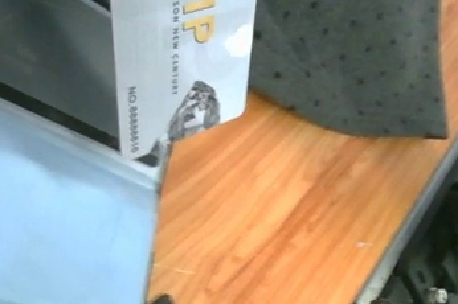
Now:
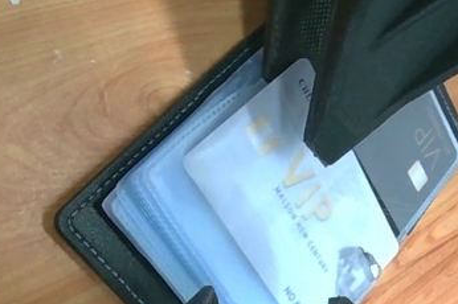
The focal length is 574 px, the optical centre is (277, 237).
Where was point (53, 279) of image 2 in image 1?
out of view
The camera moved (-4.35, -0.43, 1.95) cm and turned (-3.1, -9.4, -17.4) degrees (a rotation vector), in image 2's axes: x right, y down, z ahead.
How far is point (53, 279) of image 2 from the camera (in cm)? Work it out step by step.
Same point in image 1: out of view, so can't triangulate
Estimated depth ≈ 15.5 cm
